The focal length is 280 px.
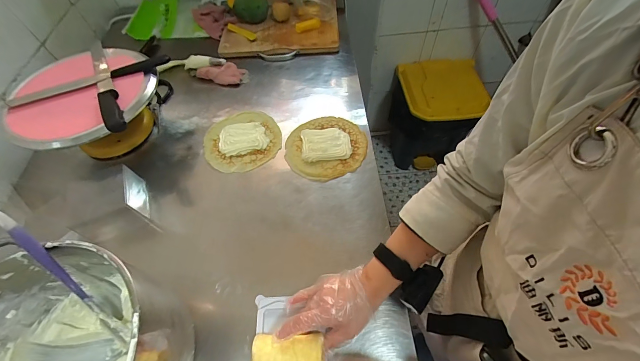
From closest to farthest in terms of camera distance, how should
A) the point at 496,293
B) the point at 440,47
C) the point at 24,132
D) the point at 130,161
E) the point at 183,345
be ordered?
1. the point at 496,293
2. the point at 183,345
3. the point at 24,132
4. the point at 130,161
5. the point at 440,47

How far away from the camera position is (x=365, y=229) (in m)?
0.53

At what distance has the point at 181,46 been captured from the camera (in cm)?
87.5

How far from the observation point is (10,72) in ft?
2.08

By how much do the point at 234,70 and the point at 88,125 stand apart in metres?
0.36

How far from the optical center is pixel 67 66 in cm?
61.6

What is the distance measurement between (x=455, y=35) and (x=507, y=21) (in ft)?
0.62

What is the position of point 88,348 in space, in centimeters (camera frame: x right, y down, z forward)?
(-34.1, 24.7, 41.7)

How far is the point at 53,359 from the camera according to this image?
0.39 meters

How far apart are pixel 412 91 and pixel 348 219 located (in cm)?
81.7

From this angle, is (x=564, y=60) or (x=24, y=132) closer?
(x=564, y=60)

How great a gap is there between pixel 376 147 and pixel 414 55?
0.51 m

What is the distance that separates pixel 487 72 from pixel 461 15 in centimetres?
46.6

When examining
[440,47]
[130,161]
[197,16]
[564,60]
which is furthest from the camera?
[440,47]

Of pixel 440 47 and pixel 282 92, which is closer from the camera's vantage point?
pixel 282 92

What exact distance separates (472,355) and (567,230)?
0.818 ft

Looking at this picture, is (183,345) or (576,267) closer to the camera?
(576,267)

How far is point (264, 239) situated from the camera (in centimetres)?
52.8

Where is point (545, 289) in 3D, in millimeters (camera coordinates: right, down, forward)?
(189, 91, 236)

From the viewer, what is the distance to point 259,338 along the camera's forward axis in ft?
1.37

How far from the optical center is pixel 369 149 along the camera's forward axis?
630mm

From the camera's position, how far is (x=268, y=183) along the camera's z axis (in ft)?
1.91

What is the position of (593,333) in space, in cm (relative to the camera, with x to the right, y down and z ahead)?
(19.9, 11.1, 20.5)
